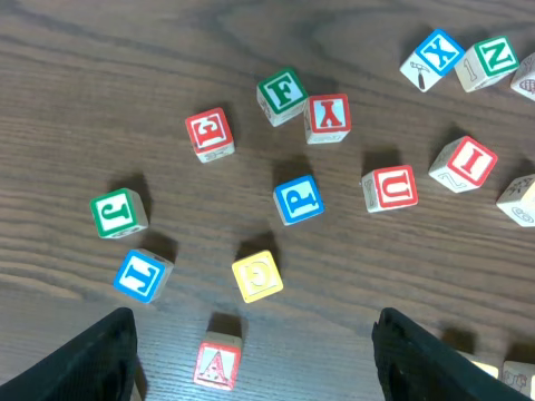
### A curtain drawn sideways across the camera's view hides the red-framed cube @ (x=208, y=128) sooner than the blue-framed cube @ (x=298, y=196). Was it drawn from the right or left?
left

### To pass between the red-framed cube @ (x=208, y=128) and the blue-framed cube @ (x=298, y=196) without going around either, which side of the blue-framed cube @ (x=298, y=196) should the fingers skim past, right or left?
left

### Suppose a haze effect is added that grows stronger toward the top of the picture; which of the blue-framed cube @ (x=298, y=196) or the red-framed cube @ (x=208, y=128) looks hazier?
the red-framed cube

